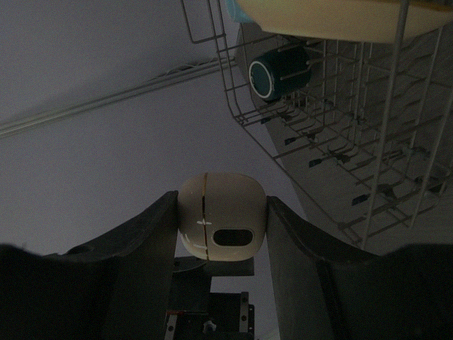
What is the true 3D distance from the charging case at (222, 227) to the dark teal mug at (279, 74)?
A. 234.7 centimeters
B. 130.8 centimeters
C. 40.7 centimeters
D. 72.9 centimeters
C

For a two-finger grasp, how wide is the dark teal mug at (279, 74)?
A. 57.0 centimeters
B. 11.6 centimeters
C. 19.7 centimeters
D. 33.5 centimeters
B

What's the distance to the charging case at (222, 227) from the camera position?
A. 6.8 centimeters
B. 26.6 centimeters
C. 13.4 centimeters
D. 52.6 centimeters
C

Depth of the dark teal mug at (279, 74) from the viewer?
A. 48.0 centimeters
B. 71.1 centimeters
A

